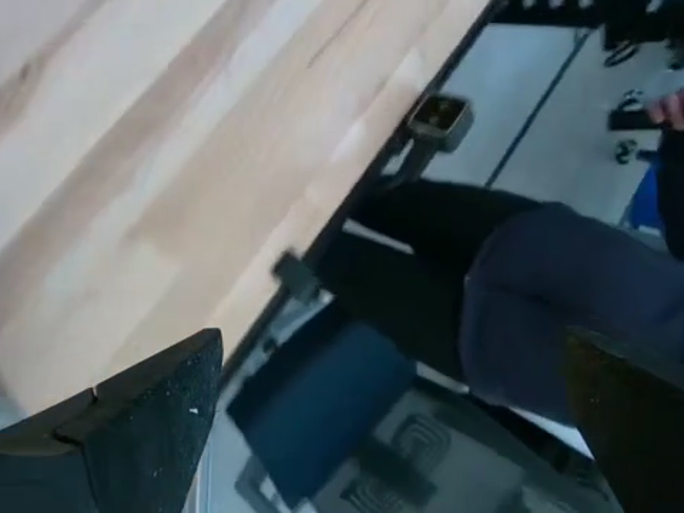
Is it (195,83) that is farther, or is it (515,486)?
(515,486)

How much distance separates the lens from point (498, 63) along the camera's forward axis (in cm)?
211.6

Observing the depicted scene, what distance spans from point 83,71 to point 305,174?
175mm

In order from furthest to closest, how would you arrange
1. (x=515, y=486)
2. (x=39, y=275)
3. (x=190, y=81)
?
(x=515, y=486)
(x=190, y=81)
(x=39, y=275)

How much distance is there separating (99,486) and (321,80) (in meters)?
0.332

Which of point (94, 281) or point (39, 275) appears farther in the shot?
point (94, 281)

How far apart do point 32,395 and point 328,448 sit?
0.972 m

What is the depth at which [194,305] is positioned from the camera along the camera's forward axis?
13.46 inches

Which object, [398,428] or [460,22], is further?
[398,428]

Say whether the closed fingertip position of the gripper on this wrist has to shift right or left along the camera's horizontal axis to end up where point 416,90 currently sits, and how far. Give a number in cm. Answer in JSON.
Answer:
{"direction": "right", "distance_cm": 6.1}

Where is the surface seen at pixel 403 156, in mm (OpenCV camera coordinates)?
(60, -98, 452)

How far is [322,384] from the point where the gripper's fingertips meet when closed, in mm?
967

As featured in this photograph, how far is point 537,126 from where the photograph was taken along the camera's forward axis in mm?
2624

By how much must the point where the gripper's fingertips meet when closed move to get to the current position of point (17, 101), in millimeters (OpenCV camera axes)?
(-167, -95, 112)

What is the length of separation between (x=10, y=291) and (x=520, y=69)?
2488 millimetres

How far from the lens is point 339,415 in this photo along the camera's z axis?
113.4 centimetres

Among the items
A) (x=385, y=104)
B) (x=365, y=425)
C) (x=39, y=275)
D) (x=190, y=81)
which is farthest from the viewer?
(x=365, y=425)

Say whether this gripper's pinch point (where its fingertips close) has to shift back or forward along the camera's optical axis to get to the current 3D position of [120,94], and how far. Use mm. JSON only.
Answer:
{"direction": "forward", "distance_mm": 144}

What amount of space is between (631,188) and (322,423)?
3.923 meters

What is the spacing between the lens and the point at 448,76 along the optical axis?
0.463 m

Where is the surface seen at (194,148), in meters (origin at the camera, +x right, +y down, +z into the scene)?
(-0.095, -0.069, 0.297)

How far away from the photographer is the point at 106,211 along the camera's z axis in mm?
271

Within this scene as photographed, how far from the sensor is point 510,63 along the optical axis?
86.54 inches

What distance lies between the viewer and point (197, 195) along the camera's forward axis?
310 millimetres

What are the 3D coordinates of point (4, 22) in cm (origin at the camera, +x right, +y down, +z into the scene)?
(-15.3, -10.6, 20.8)

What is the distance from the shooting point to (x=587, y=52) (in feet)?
8.999

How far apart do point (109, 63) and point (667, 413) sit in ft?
0.908
